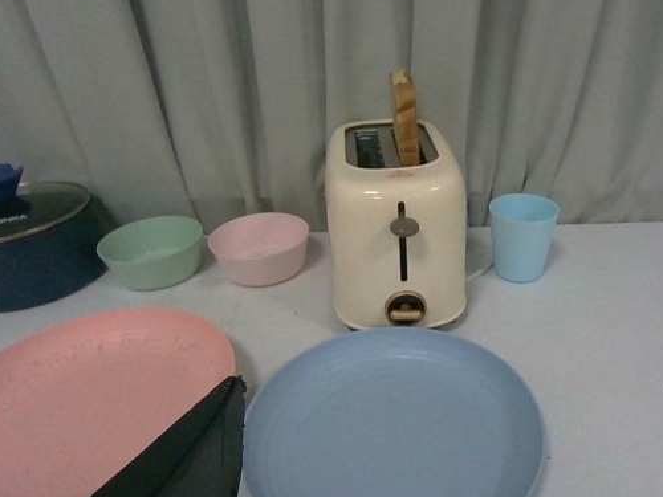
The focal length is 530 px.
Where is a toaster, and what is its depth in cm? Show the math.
Location: (397, 218)
Edges: (328, 224), (466, 222)
Size in the image = sqrt((466 - 328)^2 + (224 - 222)^2) = 138 px
Real size ≈ 12.6 cm
Distance from the camera = focal length * real size / size in the image = 530 * 12.6 / 138 = 48.4 cm
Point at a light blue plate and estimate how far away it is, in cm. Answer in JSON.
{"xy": [393, 440], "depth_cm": 41.3}
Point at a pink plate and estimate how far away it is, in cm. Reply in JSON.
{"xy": [69, 403], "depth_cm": 45.6}
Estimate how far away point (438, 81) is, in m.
0.599
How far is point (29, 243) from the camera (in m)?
0.562
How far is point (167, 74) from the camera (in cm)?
60.8
